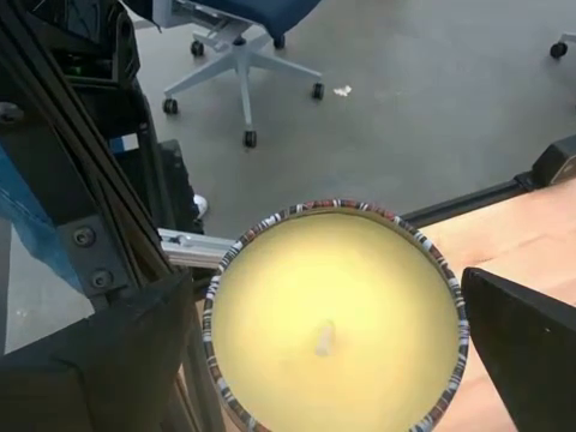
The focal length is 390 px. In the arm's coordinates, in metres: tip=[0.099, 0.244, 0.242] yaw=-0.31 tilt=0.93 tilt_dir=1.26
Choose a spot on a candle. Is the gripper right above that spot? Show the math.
Candle: pixel (327, 315)
Going straight down, the gripper lands at: (331, 284)
Offset right in the picture ≈ -0.003 m
Offset up in the picture ≈ -0.013 m
Picture right, in the arm's axes = (cos(yaw), sin(yaw)) = (cos(-0.31), sin(-0.31)) = (0.952, -0.305)
Picture up, in the arm's axes = (-sin(yaw), cos(yaw)) = (0.305, 0.952)
Move = offset right × picture right + offset up × picture up = -0.003 × (0.952, -0.305) + (-0.013) × (0.305, 0.952) = (-0.007, -0.011) m
New position = tip + move = (0.099, 0.244) + (-0.007, -0.011) = (0.092, 0.233) m
Length of the move = √((-0.007)² + (-0.011)²) = 0.013 m
Lined up (within 0.02 m)? 0.013 < 0.02, so yes
